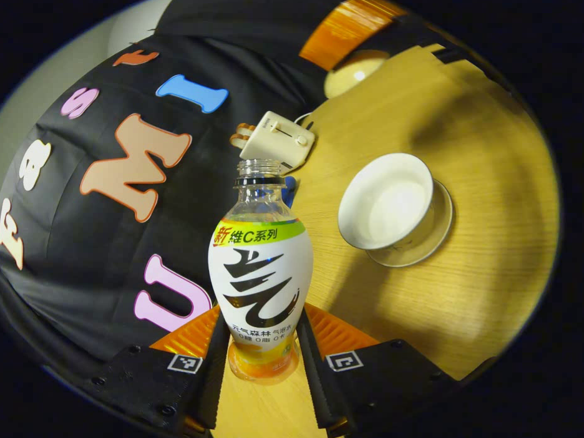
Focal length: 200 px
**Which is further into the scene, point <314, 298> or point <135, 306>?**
Point <135, 306>

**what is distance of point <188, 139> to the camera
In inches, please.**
22.4 in

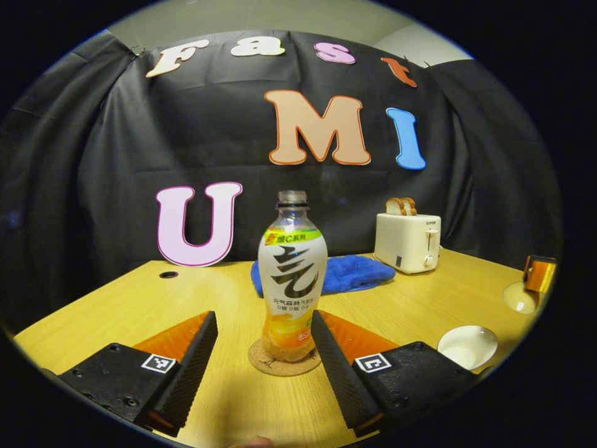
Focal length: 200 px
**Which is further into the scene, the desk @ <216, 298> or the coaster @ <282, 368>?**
The desk

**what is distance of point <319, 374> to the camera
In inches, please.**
6.1 in

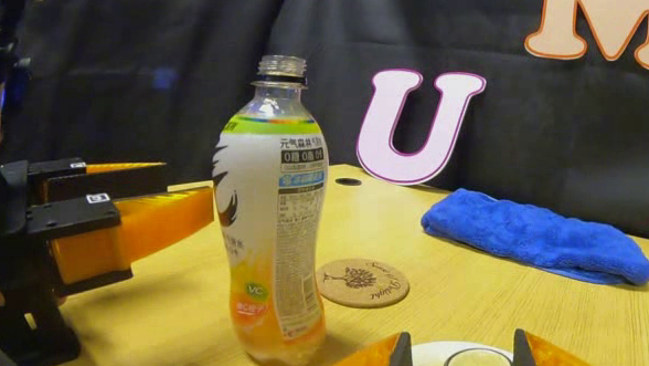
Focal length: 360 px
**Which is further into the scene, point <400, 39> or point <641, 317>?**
Point <400, 39>

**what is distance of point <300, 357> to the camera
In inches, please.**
7.5 in

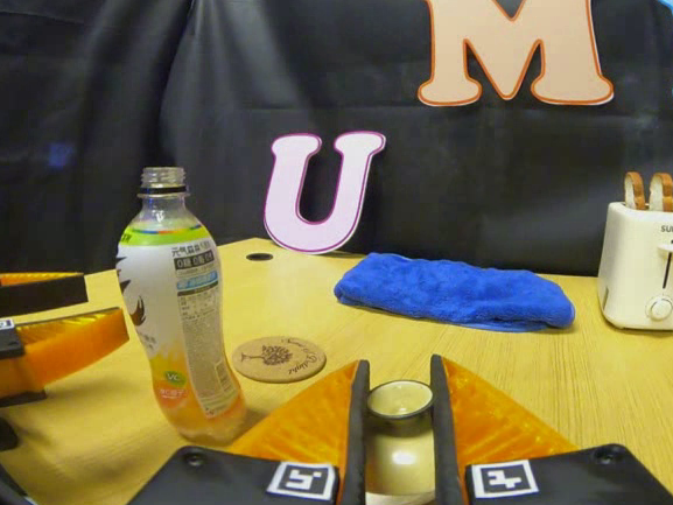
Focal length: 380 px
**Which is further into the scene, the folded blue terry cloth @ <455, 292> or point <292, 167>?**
Point <292, 167>

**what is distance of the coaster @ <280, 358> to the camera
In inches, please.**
13.7 in

